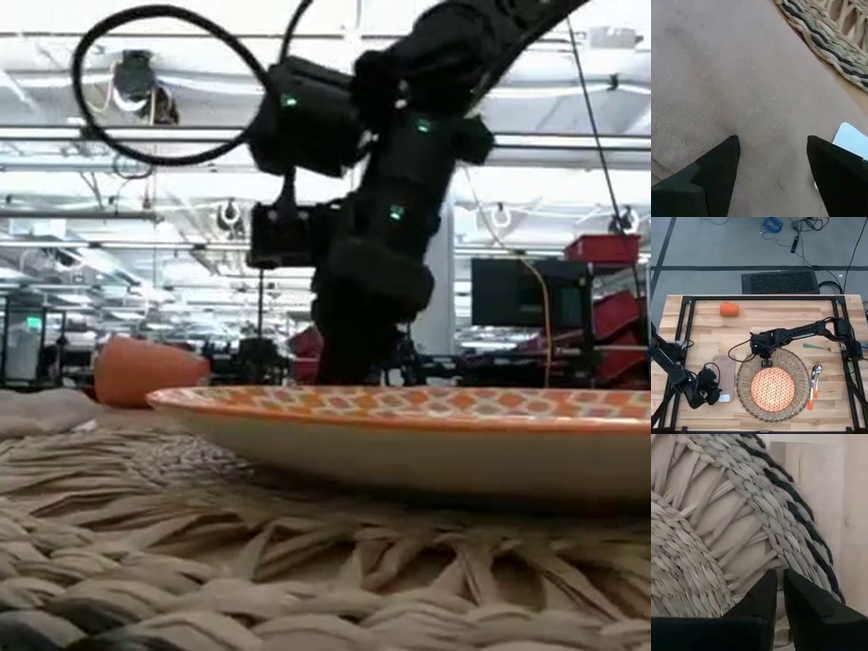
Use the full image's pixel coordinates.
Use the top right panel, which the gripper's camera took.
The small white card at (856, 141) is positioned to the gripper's right.
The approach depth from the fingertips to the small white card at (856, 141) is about 3.1 centimeters.
